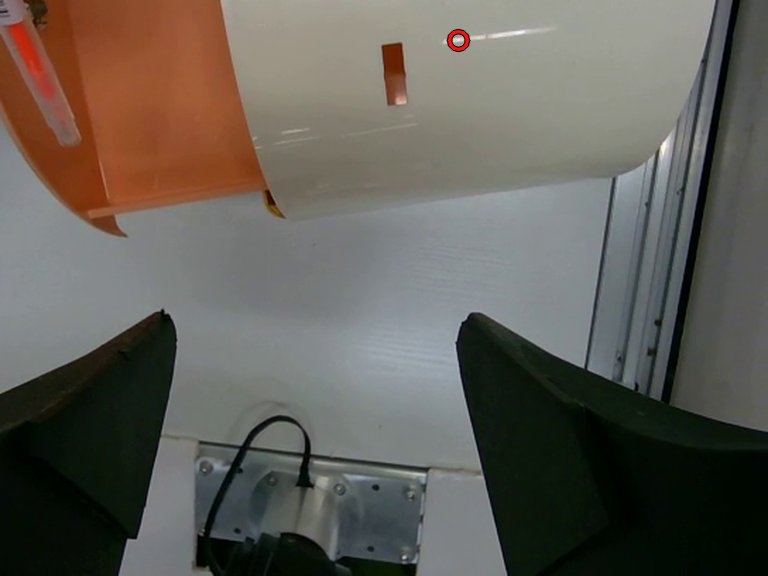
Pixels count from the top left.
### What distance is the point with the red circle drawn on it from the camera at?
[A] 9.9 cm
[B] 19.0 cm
[B] 19.0 cm

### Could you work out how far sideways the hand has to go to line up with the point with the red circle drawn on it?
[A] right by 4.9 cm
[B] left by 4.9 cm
[A] right by 4.9 cm

